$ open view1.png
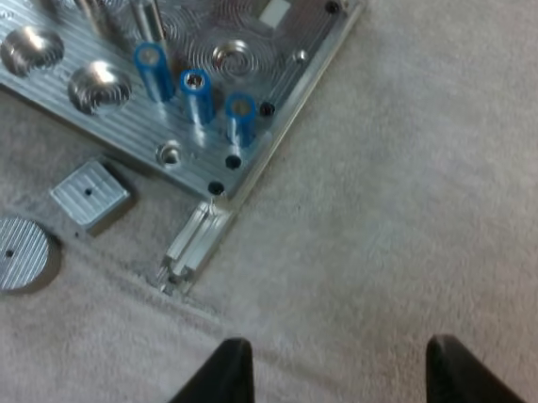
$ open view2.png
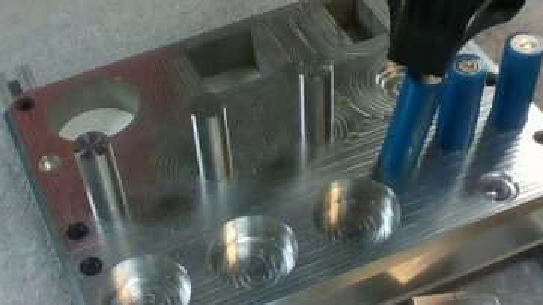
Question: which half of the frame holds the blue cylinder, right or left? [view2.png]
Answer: right

